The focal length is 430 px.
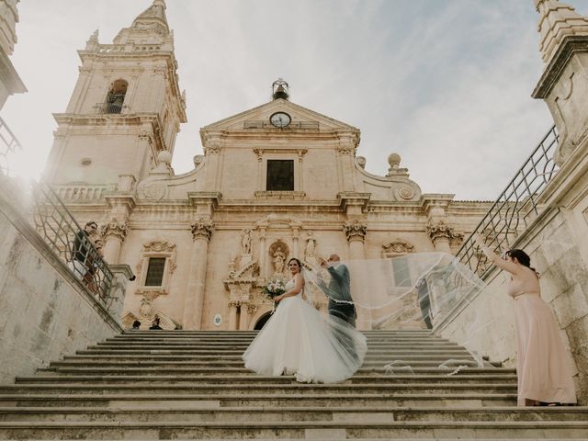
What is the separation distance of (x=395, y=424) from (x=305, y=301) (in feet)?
8.08

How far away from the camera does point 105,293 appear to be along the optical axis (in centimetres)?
1013

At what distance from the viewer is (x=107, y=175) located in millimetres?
22578

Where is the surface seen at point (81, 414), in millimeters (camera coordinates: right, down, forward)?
(-2249, 2054, 4566)

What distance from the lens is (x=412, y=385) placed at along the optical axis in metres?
5.65

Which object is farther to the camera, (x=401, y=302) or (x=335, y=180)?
(x=335, y=180)

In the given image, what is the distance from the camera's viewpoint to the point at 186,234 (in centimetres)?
1872

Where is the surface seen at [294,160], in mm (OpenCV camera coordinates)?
(23, -2969, 21312)

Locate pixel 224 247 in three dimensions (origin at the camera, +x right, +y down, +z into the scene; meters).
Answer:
(-2.97, 1.16, 18.52)

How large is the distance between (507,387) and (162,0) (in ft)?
138

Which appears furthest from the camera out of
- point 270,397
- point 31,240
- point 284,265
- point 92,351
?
point 284,265

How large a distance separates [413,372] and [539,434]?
8.24ft

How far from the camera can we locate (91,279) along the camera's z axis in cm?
914

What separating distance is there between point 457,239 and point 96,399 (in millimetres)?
16376

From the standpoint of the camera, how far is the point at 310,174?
20.9 meters

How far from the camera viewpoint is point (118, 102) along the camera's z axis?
88.4ft

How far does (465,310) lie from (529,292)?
3620mm

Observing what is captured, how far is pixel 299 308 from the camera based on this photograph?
19.6 ft

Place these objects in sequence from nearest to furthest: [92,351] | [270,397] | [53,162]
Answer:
[270,397], [92,351], [53,162]

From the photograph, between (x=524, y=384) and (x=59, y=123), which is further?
(x=59, y=123)

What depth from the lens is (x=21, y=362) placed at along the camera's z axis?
627 cm

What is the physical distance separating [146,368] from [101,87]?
2469 centimetres

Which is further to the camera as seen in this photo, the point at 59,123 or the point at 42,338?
the point at 59,123
